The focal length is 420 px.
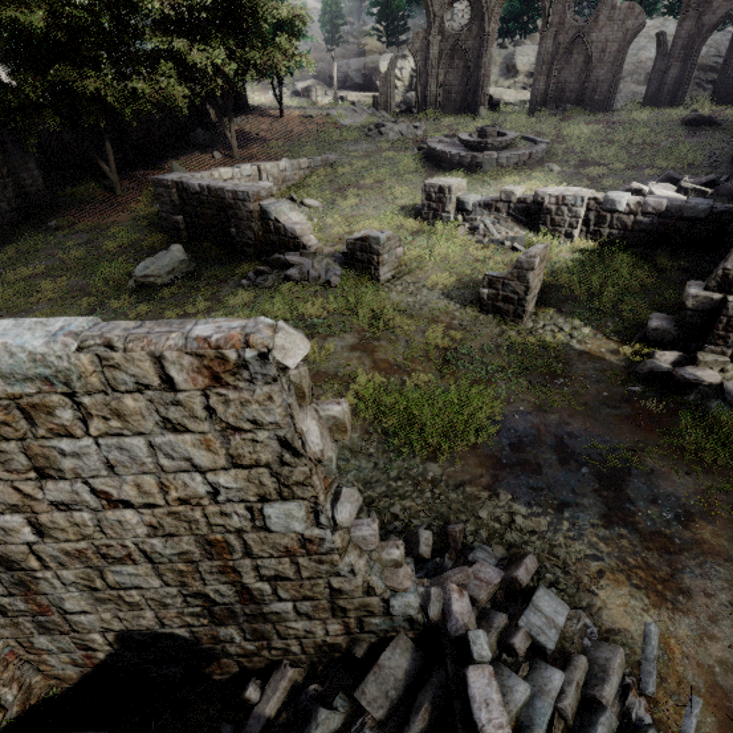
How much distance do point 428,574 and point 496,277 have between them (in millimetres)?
8044

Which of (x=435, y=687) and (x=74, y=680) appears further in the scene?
(x=74, y=680)

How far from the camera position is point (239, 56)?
24073mm

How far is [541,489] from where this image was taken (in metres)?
7.56

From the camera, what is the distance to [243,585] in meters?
4.47

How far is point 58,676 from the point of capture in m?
5.36

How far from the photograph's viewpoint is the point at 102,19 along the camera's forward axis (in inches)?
737

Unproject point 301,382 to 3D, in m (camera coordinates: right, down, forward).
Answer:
(-0.53, 0.14, 3.50)

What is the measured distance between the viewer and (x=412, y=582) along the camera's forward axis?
487 centimetres

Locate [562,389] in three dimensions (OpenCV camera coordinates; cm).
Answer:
(455, 54, 971)

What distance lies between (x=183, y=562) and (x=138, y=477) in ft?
3.98

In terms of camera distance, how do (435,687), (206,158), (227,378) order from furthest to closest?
1. (206,158)
2. (435,687)
3. (227,378)

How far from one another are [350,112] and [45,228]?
925 inches

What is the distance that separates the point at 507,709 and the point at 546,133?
28770mm

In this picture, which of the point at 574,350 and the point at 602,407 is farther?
the point at 574,350

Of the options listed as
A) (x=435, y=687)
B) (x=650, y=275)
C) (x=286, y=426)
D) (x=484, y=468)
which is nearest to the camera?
(x=286, y=426)

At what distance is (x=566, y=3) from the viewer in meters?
27.7

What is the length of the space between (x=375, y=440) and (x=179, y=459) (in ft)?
18.6

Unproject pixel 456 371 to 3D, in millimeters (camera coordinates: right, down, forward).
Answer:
(2223, 152, 10386)

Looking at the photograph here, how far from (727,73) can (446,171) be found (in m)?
19.8

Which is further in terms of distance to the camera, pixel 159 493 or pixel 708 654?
pixel 708 654

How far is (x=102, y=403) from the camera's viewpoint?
3206mm

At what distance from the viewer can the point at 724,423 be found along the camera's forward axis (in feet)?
25.9
